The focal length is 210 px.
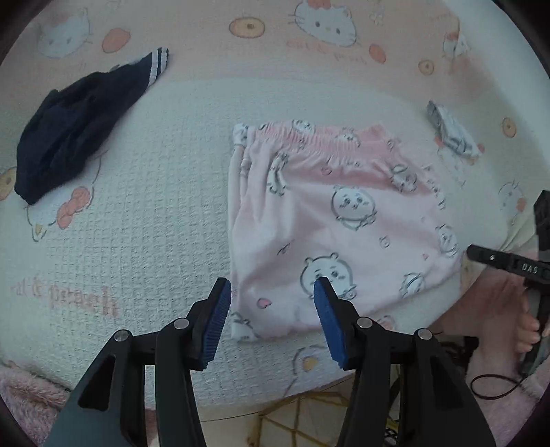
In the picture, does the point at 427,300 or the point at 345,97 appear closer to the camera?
the point at 427,300

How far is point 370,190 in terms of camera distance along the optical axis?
0.557 ft

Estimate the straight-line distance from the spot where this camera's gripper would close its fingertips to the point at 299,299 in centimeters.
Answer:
2.1

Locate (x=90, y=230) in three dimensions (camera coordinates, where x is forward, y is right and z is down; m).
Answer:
(0.123, -0.144, 0.001)

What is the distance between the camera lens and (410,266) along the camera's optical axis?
159 mm

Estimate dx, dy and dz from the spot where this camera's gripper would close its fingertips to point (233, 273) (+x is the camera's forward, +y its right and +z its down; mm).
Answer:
(1, -24, -7)

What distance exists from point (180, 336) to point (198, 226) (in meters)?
0.091

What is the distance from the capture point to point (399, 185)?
183 millimetres

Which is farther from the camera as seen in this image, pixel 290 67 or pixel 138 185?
pixel 290 67

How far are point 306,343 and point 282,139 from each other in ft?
0.503

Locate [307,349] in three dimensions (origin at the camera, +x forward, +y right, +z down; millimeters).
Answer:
(124, 24, 80)

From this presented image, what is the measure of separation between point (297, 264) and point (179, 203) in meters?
0.096

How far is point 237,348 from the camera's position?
4.61 inches

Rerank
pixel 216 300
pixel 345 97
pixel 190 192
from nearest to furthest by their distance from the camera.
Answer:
1. pixel 216 300
2. pixel 190 192
3. pixel 345 97

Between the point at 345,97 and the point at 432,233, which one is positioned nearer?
the point at 432,233

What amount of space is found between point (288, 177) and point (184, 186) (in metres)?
0.080

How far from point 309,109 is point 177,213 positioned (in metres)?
0.187

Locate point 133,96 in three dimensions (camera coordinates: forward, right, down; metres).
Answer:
(0.178, -0.167, -0.160)

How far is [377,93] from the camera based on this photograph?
0.937 ft

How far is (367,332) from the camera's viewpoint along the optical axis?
6.5cm

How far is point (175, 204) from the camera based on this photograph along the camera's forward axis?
0.146 meters

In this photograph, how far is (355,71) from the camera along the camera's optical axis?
0.304 metres

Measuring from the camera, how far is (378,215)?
16.4cm

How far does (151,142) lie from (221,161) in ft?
0.246

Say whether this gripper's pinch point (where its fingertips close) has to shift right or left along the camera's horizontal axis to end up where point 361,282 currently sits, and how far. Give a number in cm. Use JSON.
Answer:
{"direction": "right", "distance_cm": 6.7}

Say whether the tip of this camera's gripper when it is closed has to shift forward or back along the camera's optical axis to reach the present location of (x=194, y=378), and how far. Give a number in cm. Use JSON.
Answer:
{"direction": "back", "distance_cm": 2.6}

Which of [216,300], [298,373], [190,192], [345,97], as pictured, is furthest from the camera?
[345,97]
